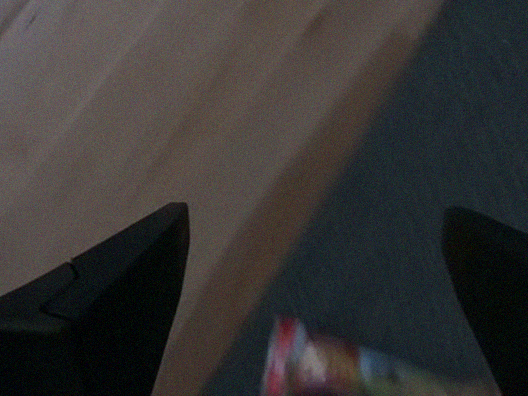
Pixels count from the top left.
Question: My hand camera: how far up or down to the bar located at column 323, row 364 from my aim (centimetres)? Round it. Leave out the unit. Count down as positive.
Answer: 14

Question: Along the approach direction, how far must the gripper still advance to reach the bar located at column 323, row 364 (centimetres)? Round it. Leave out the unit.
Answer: 10

